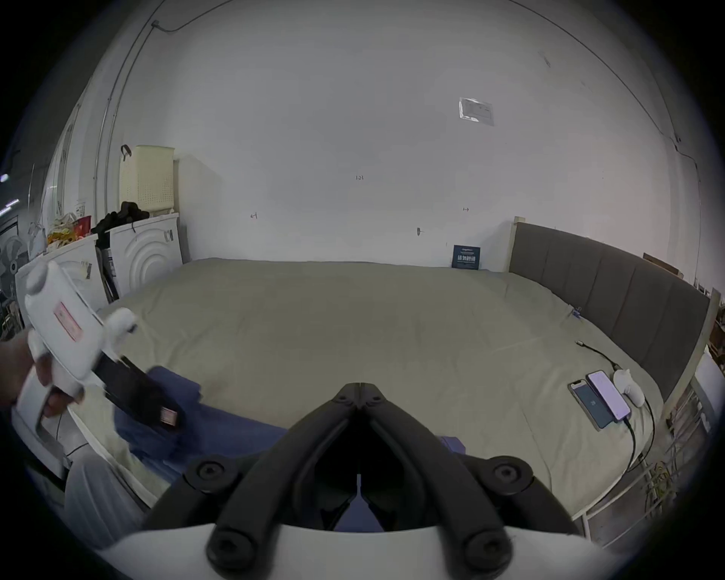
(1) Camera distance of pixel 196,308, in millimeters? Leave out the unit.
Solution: 560
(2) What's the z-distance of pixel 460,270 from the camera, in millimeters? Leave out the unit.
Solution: 1107
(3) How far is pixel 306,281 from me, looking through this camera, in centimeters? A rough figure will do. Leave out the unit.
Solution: 83
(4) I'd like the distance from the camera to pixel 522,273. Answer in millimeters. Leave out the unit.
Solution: 933
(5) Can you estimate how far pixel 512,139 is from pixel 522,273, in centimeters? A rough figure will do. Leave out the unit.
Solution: 83
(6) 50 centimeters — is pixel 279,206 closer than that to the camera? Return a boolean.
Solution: False
